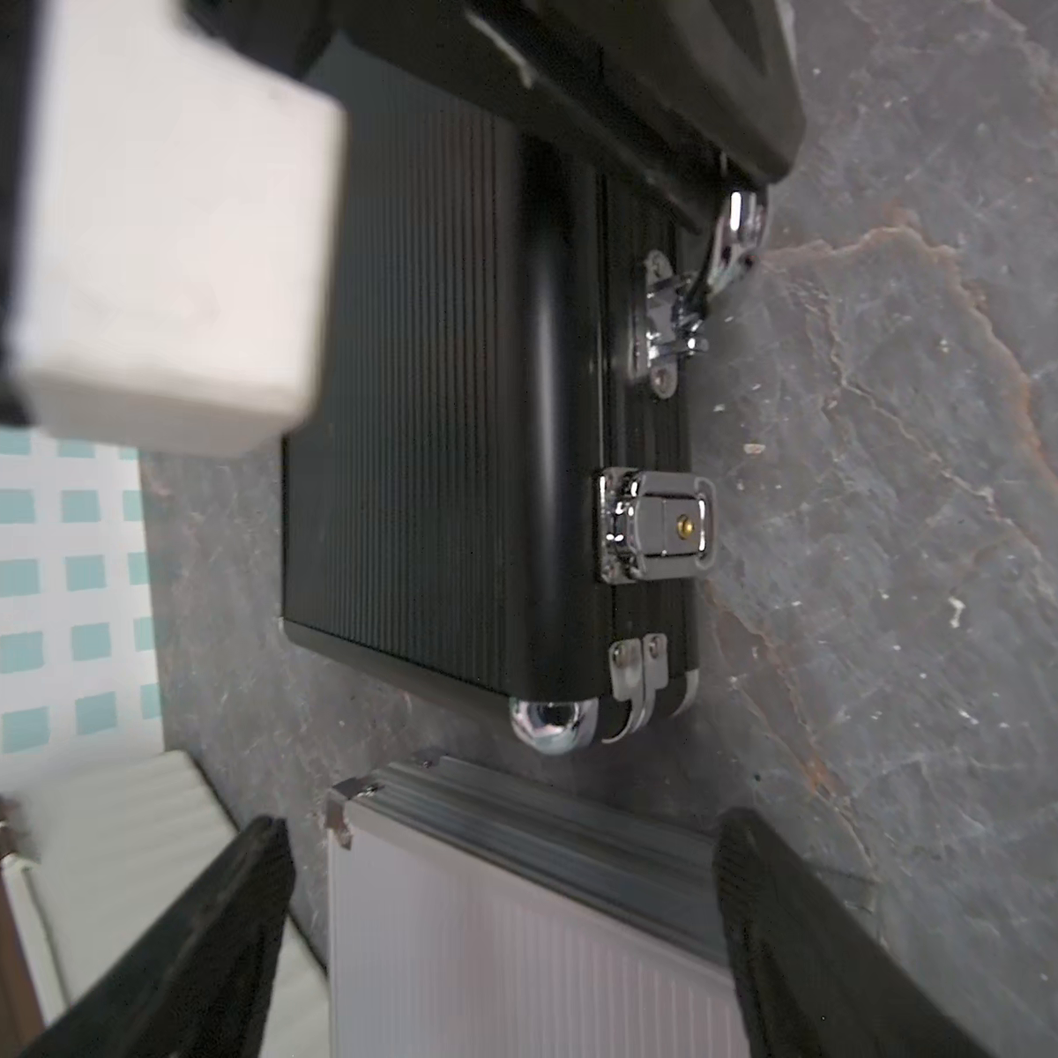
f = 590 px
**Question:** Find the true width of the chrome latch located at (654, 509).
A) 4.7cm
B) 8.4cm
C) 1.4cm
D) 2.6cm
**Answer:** D

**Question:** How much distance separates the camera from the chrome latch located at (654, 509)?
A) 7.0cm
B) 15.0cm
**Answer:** B

